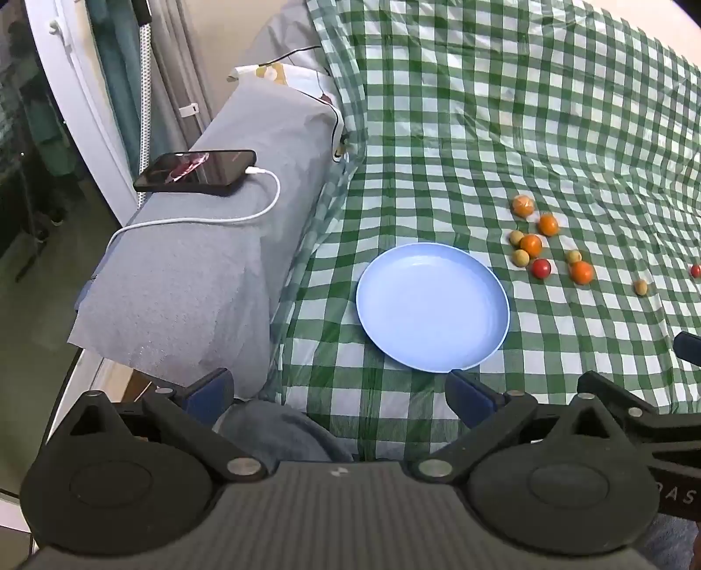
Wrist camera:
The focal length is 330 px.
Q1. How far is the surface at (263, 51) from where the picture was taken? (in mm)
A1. Approx. 546 millimeters

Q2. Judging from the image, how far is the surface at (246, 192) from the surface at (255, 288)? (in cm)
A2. Approx. 11.0 centimeters

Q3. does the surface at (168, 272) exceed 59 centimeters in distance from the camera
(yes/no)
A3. No

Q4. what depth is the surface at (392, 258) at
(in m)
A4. Approx. 0.442 meters

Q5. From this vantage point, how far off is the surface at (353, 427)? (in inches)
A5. Approx. 13.2 inches

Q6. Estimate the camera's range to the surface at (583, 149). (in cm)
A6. Approx. 56.2 centimeters

